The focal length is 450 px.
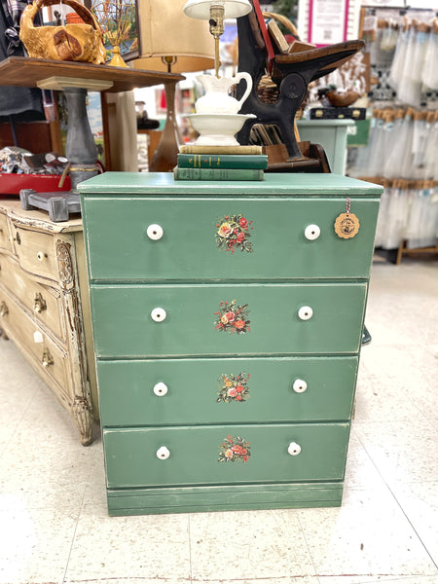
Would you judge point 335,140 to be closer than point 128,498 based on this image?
No

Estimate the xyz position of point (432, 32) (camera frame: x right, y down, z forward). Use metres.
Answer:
(1.79, -2.17, 3.77)

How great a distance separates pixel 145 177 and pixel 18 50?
118cm

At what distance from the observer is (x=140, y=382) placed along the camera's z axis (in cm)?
130

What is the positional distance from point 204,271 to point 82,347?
0.70m

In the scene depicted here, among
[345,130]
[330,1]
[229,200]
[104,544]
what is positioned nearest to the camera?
[229,200]

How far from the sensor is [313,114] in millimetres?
2332

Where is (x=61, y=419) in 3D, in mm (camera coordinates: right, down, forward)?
(-680, 554, 1950)

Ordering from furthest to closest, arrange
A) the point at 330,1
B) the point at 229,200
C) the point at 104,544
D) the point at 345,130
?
the point at 330,1 > the point at 345,130 > the point at 104,544 > the point at 229,200

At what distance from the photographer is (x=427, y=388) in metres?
2.24

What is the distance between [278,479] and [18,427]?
1126 mm

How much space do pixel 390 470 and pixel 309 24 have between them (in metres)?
3.48

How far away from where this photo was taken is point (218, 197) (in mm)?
1129

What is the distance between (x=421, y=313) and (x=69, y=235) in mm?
2588

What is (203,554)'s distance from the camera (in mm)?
1313

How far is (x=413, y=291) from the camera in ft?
12.0

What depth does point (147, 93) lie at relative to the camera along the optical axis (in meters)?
5.57

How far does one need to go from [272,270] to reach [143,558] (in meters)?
0.91

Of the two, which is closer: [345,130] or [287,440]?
[287,440]

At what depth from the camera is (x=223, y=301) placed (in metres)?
1.23

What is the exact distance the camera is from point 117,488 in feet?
4.65

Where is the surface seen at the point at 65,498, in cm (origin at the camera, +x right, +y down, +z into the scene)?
(-52, 70, 152)

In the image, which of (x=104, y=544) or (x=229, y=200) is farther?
(x=104, y=544)
